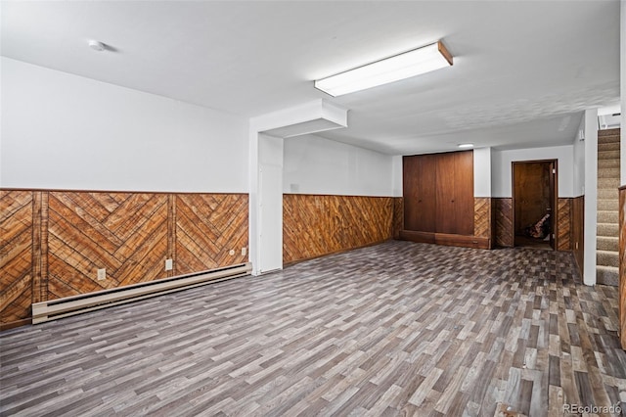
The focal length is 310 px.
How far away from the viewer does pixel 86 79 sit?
11.0 ft

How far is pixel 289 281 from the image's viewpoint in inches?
177

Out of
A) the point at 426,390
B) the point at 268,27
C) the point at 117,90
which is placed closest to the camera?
the point at 426,390

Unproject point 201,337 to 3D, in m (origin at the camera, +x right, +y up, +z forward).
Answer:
(-0.95, -1.10, 2.66)

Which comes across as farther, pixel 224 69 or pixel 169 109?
pixel 169 109

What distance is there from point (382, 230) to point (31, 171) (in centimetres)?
742

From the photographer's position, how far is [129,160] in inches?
145

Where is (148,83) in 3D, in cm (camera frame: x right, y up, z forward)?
(-186, 140, 349)

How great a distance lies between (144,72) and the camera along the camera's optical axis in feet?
10.5

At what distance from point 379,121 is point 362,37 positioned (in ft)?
9.04

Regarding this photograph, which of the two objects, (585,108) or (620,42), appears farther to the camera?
(585,108)

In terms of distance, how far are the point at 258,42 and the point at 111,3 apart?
1020mm

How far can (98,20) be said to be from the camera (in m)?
2.25

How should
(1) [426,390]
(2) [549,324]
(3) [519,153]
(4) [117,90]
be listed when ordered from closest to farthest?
(1) [426,390] → (2) [549,324] → (4) [117,90] → (3) [519,153]

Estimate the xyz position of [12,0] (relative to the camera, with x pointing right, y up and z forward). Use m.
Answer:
(-2.00, 1.38, 2.06)

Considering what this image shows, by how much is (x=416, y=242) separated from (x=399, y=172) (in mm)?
2073

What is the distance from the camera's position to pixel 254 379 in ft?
6.68

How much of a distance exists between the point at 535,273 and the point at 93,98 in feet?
21.4

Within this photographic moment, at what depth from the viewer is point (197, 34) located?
96.1 inches

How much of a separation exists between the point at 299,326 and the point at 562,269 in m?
4.88

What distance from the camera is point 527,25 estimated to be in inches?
90.7

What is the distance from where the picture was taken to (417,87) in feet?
11.5

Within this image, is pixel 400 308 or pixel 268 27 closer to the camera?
pixel 268 27
